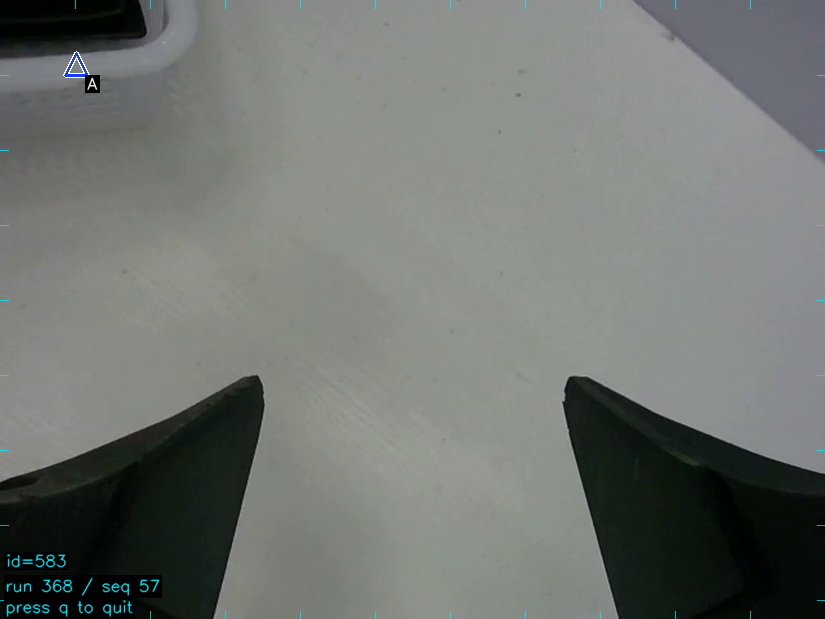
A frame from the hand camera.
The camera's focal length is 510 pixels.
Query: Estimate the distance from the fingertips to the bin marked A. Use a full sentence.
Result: From the fingertips, the distance to the bin marked A comes to 0.236 m.
